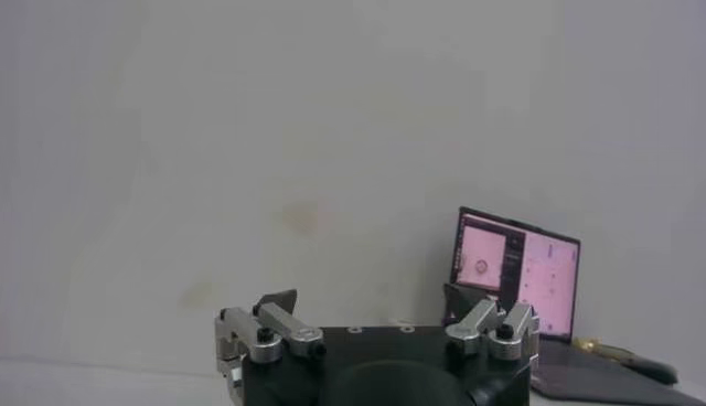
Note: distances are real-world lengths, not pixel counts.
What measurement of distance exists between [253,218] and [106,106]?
1.013 ft

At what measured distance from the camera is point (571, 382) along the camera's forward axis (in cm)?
55.2

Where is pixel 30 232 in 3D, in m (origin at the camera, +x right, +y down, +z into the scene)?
(-0.521, 0.036, 0.576)

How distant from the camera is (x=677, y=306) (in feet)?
3.608

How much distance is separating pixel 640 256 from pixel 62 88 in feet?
4.671

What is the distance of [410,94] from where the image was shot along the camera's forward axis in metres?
0.797

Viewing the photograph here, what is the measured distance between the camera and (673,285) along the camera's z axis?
109.1cm

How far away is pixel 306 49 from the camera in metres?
0.720

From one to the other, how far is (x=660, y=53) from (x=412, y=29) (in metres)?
0.803

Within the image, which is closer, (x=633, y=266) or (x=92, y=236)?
(x=92, y=236)

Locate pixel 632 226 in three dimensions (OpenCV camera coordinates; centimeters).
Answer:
(79.4, 4.8, 103.2)

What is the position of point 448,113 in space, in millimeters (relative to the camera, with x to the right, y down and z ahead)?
(211, -220, 828)

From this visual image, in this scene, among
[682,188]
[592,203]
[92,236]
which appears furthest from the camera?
[682,188]

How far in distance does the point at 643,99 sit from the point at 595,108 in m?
0.191

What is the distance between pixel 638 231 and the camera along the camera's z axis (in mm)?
1038

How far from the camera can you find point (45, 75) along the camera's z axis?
58.3cm

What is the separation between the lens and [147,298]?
0.630m

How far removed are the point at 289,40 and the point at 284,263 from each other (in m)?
0.435

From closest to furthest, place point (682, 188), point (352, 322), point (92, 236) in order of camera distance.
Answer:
point (92, 236) < point (352, 322) < point (682, 188)

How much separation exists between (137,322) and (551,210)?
955 millimetres

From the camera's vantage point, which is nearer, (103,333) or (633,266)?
(103,333)

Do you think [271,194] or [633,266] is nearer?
[271,194]

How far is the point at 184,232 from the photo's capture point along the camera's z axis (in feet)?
2.131
